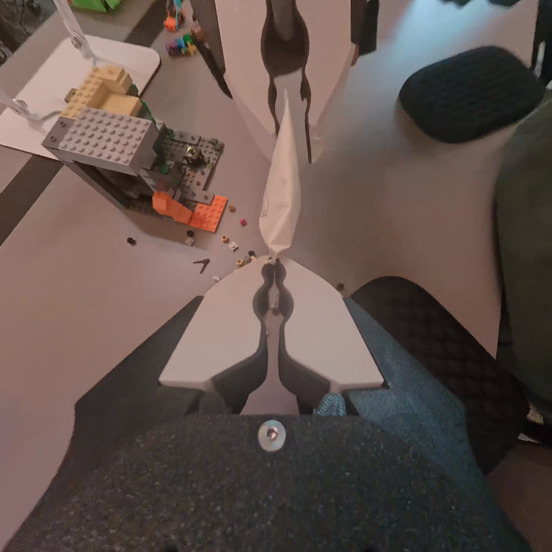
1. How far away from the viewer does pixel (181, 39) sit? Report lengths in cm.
Around 35.1 centimetres
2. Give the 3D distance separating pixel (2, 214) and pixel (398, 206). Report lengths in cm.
Around 48.8 centimetres
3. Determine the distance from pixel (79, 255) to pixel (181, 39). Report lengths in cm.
Around 35.5 centimetres
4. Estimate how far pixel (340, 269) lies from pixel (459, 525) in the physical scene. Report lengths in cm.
Around 23.5 centimetres
